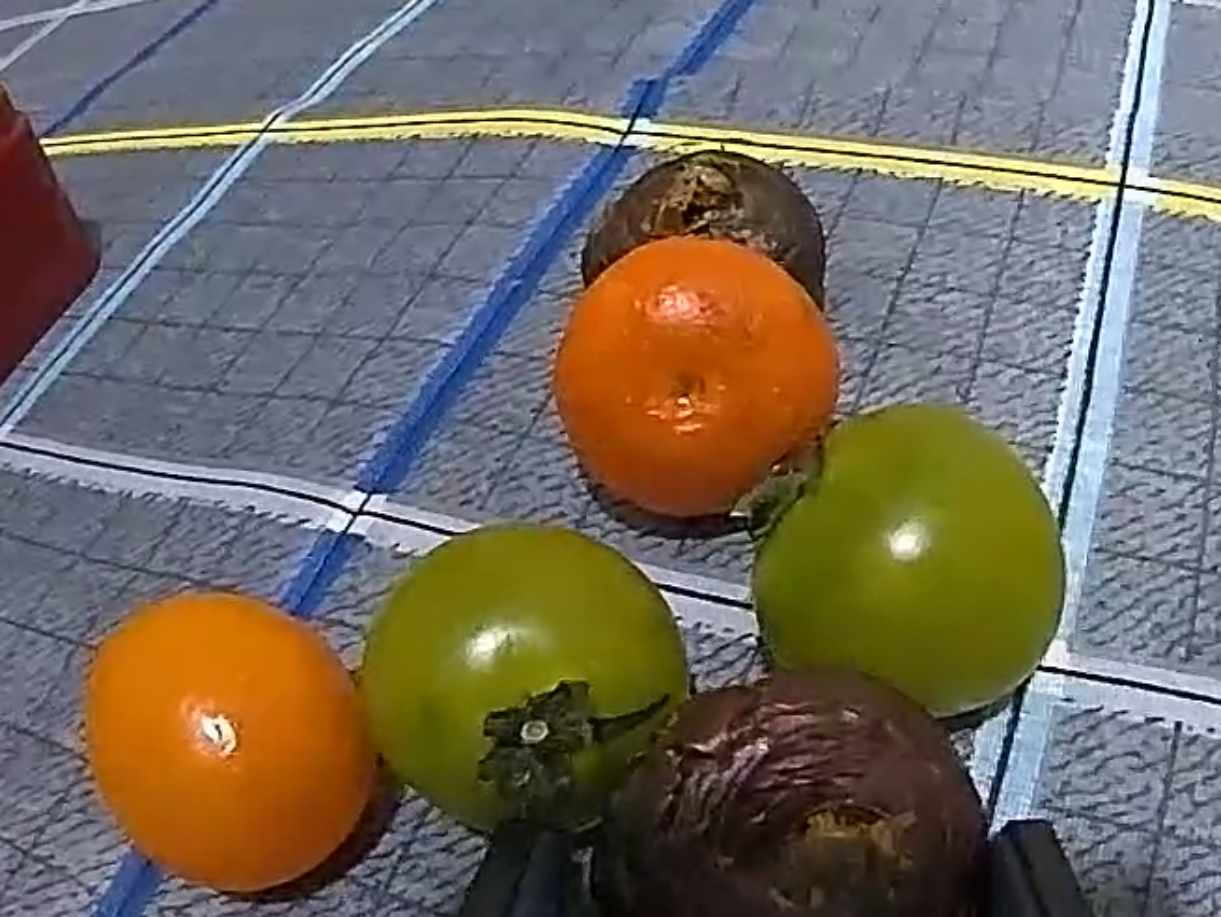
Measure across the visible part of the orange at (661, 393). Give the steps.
Physical size ~ 3.7 cm
Edges: (582, 462), (795, 280)
Size in pixels = sqrt((795 - 582)**2 + (462 - 280)**2) = 280 px
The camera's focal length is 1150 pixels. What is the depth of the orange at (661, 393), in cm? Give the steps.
Distance from the camera = focal length * physical size / size in pixels = 1150 * 3.7 / 280 = 15.2 cm
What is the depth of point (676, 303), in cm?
14.4
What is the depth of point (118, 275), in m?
0.228
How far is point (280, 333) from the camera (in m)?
0.205
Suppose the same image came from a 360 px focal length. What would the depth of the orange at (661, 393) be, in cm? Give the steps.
Distance from the camera = focal length * physical size / size in pixels = 360 * 3.7 / 280 = 4.8 cm
